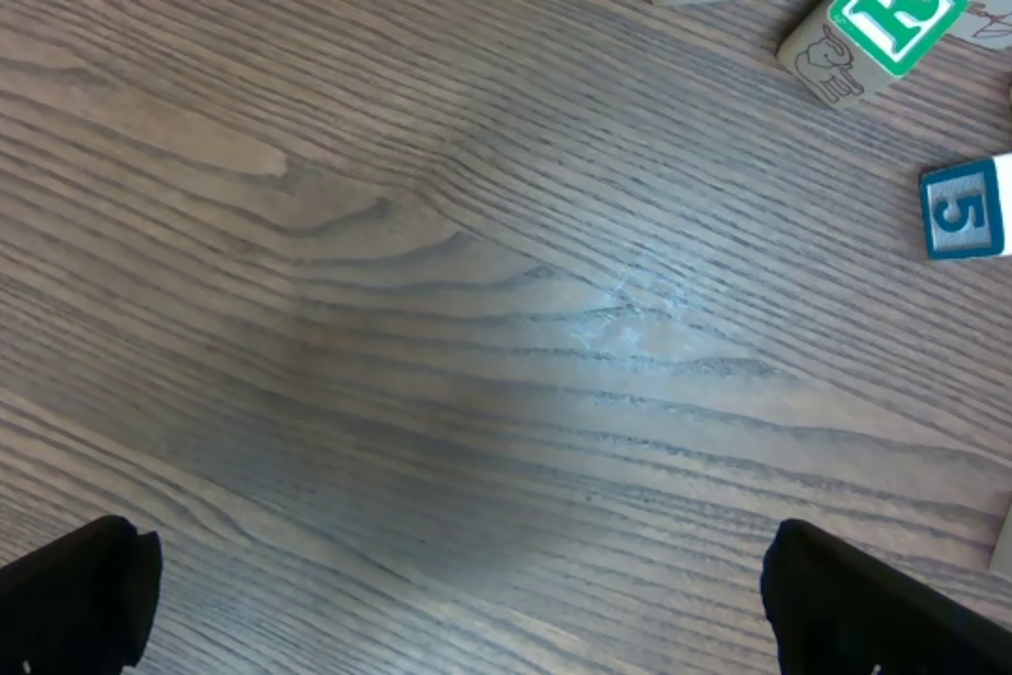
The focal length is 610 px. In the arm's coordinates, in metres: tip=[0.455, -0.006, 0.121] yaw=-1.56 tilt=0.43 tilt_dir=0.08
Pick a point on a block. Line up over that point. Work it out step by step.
Block: pixel (981, 194)
Where the gripper would land: (448, 423)
Gap right in the image ≈ 0.161 m
Gap up in the image ≈ 0.077 m
Image right, in the arm's axes = (cos(yaw), sin(yaw)) = (cos(-1.56), sin(-1.56)) = (0.011, -1.000)
Image up, in the arm's axes = (-sin(yaw), cos(yaw)) = (1.000, 0.011)
Move = gap right × image right + gap up × image up = 0.161 × (0.011, -1.000) + 0.077 × (1.000, 0.011) = (0.079, -0.160) m
Target = tip + move = (0.455, -0.006) + (0.079, -0.160) = (0.534, -0.166) m
Length of the move = √(0.079² + (-0.160)²) = 0.178 m
Lined up already (within 0.02 m)? 0.178 ≥ 0.02, so no
